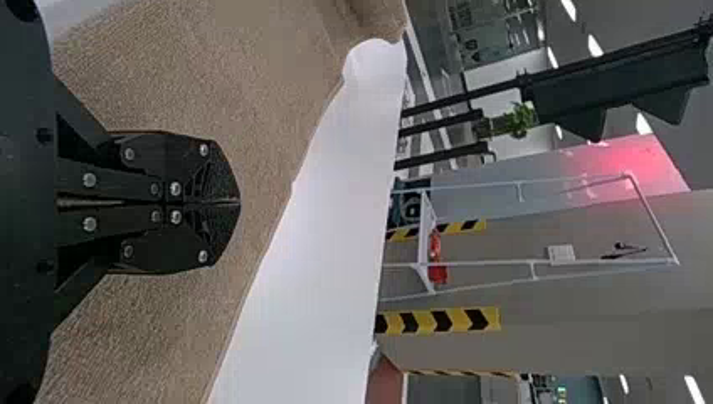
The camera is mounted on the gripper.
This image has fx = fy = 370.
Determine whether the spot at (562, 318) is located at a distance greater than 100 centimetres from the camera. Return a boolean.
true
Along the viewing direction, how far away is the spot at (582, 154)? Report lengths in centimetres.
Roughly 244.4 centimetres.
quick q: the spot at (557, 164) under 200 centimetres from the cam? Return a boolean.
false
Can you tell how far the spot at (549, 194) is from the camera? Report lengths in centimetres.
Its depth is about 227.0 centimetres.
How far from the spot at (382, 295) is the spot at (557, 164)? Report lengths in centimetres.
I get 147.0 centimetres.
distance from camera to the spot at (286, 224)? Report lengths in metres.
Close to 0.319 metres.
